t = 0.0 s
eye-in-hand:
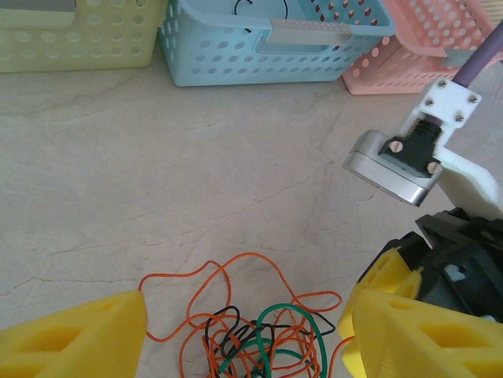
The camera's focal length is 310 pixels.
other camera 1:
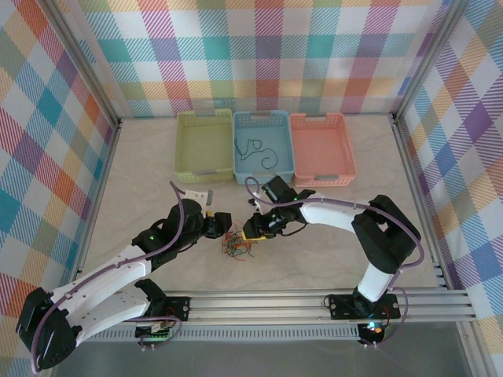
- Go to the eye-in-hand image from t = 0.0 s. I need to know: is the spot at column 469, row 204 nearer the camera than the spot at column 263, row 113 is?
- yes
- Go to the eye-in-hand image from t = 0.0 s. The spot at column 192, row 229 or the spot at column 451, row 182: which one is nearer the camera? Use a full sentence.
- For the spot at column 192, row 229 versus the spot at column 451, row 182, closer to the camera is the spot at column 451, row 182.
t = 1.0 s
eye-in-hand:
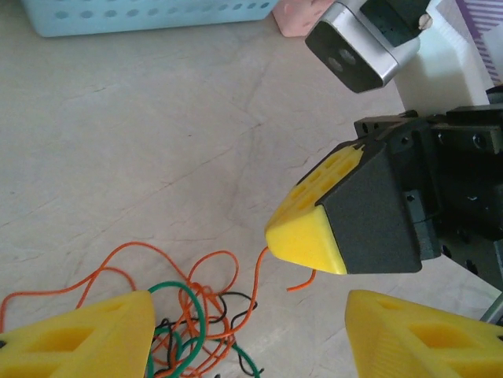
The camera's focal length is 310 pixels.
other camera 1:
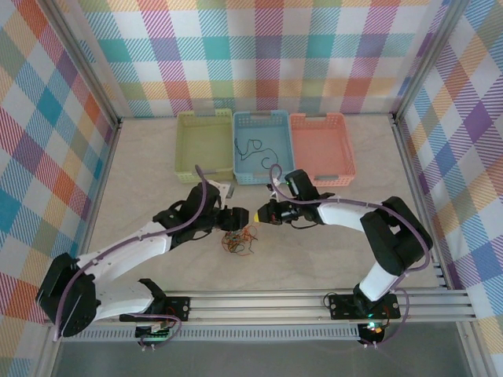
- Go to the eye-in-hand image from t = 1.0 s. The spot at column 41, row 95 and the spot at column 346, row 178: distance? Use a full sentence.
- The distance from the spot at column 41, row 95 to the spot at column 346, row 178 is 7.6 in.
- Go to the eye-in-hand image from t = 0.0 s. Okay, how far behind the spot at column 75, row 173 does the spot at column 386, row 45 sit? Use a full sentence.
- Compared with the spot at column 75, row 173, the spot at column 386, row 45 is farther from the lens by 3.1 in.
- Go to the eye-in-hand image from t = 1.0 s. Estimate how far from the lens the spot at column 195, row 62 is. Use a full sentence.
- Judging by eye, the spot at column 195, row 62 is 9.9 in from the camera.
